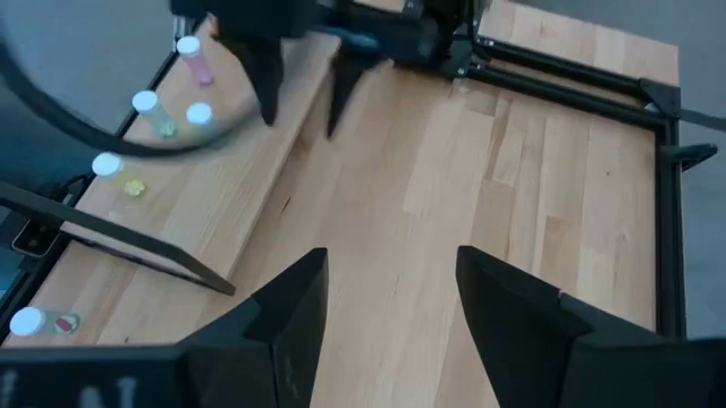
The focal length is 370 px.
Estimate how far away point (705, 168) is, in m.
1.491
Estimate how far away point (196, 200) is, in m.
0.429
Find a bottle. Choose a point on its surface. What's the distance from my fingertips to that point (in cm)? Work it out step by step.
Where the fingertips would meet: pixel (397, 265), depth ~ 10.9 cm
Bottle: pixel (144, 101), depth ~ 40.1 cm
Forward = object depth - fingertip depth = 40.1 - 10.9 = 29.2 cm
Right of the fingertips ~ -24.9 cm
Down from the fingertips ~ -13.0 cm
Distance = sqrt(forward**2 + right**2 + down**2) = sqrt(29.2**2 + (-24.9)**2 + (-13.0)**2) = 40.5 cm
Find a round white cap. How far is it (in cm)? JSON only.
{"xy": [107, 166], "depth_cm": 37.1}
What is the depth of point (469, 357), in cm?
42.1
